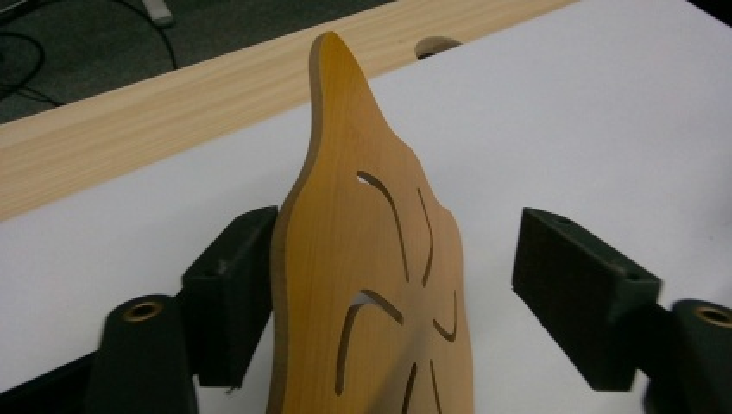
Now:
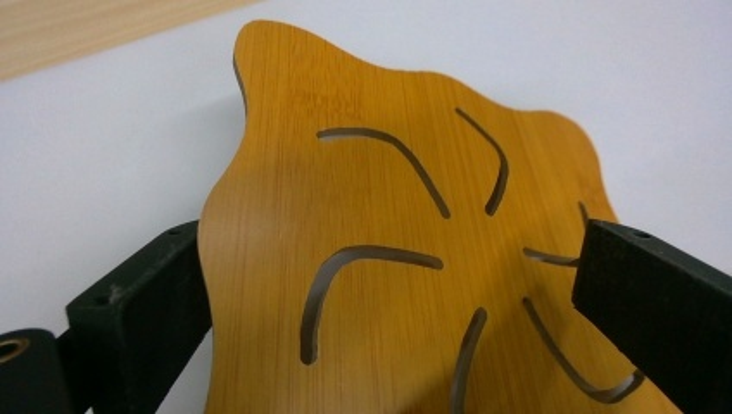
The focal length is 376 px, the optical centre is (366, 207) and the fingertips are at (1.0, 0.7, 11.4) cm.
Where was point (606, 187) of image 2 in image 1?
[464, 283]
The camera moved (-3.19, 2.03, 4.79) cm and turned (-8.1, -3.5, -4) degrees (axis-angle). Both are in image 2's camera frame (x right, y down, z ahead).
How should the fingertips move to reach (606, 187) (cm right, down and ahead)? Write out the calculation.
In image 1: (464, 283)
Lens distortion: small
With the camera's turn undone = (464, 283) rotated by (8.1, 3.5, 4) degrees = (483, 237)
Parallax in x = 483 - 606 = -123 px
Pixels from centre = 483 - 366 = 117 px
Depth = (focal length * move right - pixels from centre * move ahead) / parallax = (376 * (-3.19) - 117 * 4.79) / (-123) = (-1199.44 - 560.43) / (-123) = -1759.87 / (-123) = 14.3 cm
Right of the camera = (x - centre x) * depth / focal length = (606 - 366) * 14.3 / 376 = 9.1 cm
Down from the camera = (y - centre y) * depth / focal length = (187 - 207) * 14.3 / 376 = -0.8 cm
From the fingertips = (right, down, depth) - fingertips = (9.1, -0.8, 14.3) - (1.0, 0.7, 11.4) = (8.1, -1.5, 2.9) cm
Would the fingertips close on that exact spot? no
